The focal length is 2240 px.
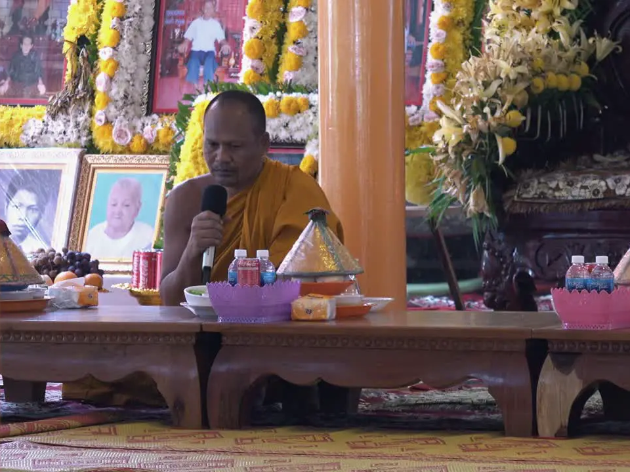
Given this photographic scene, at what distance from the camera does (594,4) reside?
10.7 metres

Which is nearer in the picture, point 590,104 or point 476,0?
point 590,104

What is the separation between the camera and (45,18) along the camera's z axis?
16833mm

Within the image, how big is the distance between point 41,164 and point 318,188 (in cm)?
865

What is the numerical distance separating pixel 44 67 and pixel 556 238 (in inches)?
304

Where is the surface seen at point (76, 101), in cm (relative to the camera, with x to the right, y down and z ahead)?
(-174, -98, 1626)

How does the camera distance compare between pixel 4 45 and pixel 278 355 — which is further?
pixel 4 45

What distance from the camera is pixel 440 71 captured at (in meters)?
14.2

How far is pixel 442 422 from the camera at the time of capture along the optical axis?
20.3 ft

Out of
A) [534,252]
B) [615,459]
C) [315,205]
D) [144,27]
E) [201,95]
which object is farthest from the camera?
[144,27]

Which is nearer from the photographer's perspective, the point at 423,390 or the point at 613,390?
the point at 613,390

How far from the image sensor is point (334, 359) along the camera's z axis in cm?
562

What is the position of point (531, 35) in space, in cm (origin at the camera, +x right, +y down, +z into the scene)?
(97, -90, 1006)

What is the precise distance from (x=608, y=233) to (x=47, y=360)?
13.8 ft

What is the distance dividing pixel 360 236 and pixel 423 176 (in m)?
2.88

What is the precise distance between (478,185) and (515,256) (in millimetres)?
381

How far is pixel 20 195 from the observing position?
16.0 meters

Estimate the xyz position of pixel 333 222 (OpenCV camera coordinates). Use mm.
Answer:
(59, -44, 7350)

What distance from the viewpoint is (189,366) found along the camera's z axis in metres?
5.71

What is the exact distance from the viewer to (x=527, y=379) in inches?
211

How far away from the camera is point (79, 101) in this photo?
16257mm

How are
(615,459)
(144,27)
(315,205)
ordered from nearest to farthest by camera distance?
1. (615,459)
2. (315,205)
3. (144,27)

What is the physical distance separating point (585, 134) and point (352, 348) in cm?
524
